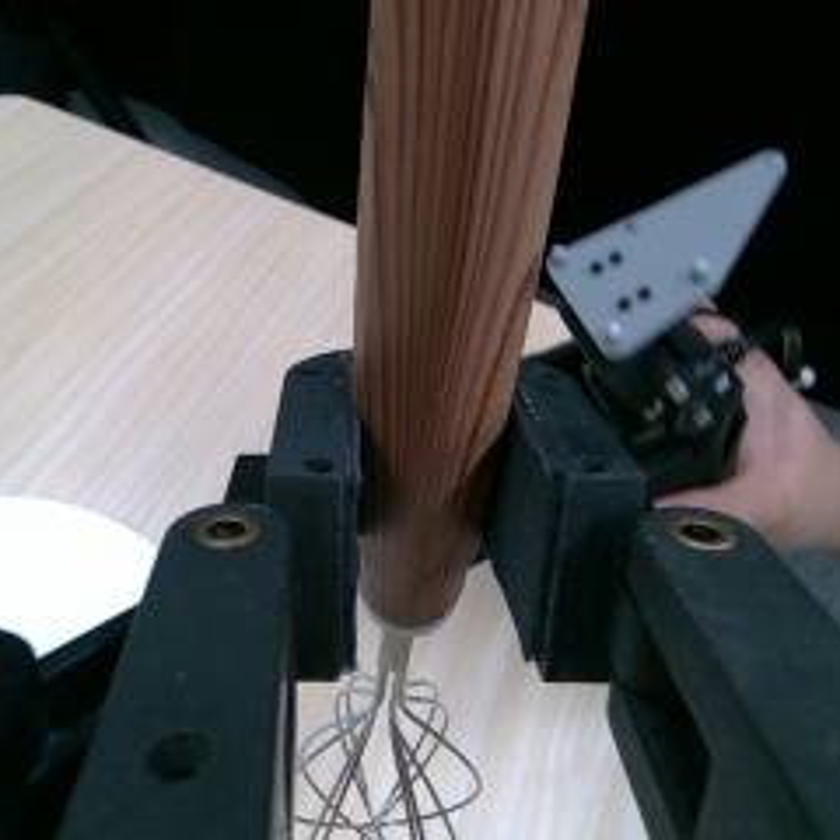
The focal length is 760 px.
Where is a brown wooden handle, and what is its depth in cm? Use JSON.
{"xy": [470, 61], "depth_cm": 6.7}
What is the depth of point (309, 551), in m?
0.083
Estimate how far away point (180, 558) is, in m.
0.071
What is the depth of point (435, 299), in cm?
8.1
